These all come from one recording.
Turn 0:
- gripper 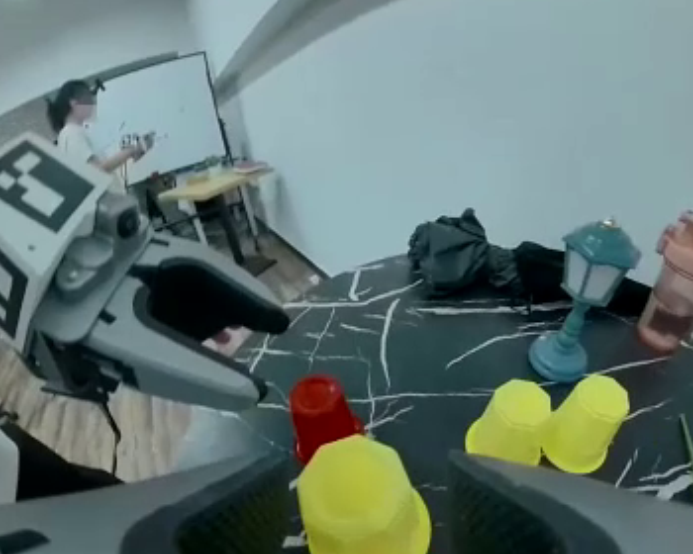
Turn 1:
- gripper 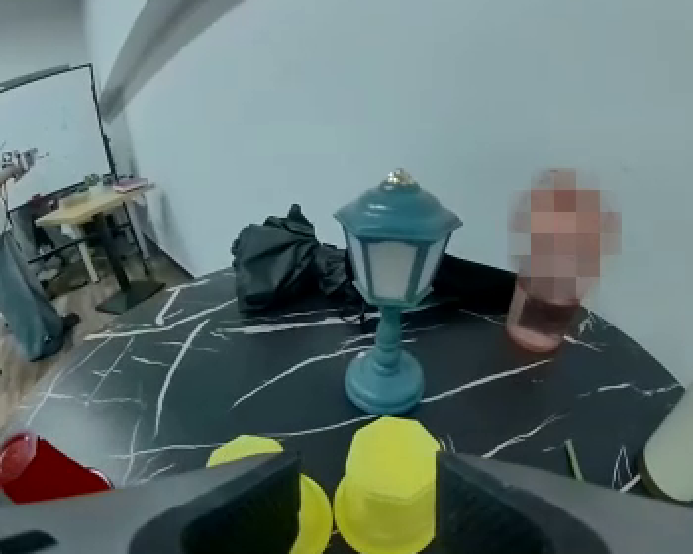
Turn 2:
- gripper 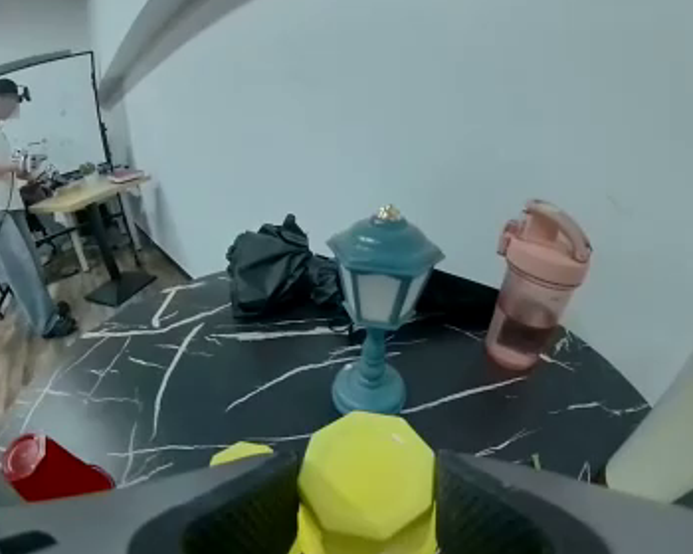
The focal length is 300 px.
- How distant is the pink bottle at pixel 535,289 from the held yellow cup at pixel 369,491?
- About 10.7 inches
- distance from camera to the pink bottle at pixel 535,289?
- About 10.8 inches
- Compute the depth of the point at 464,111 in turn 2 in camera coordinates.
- About 16.9 inches
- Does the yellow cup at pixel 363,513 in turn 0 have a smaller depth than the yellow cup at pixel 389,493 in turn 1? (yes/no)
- Yes
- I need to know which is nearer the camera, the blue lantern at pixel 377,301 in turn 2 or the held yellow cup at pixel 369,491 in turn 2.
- The held yellow cup
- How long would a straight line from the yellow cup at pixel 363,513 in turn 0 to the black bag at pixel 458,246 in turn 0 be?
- About 17.8 inches
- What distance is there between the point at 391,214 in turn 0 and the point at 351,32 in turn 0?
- About 26.7 inches
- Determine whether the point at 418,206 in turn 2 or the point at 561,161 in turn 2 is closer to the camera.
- The point at 561,161 in turn 2
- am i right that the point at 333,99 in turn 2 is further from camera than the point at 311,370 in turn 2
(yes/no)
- Yes
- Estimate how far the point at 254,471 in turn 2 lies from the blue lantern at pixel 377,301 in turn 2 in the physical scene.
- About 5.4 inches
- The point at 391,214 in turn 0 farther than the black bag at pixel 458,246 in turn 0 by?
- About 25.1 inches
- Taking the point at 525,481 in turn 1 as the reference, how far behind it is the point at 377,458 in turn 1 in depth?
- About 2.6 inches
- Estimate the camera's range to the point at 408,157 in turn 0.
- About 36.0 inches
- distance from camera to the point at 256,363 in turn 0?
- About 15.7 inches
